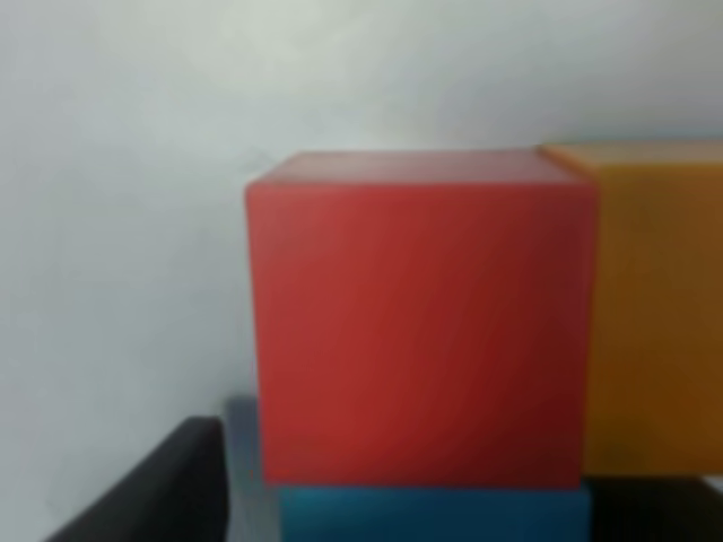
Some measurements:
Input: Given point <316, 119> and point <268, 435>, return the one closer to the camera.
Output: point <268, 435>
Input: Point <69, 159> is how far from point <66, 315>? Use centimetres.
Output: 2.8 cm
Input: Answer this for the image: point <430, 398> closer to the camera than point <69, 159>? (yes/no)
Output: yes
Input: What's the straight distance from point <430, 398> over to point <316, 119>? Use centimetres.
Output: 5.3 cm
Input: Is the camera more than 25 cm away from point <125, 333>? (yes/no)
Output: no
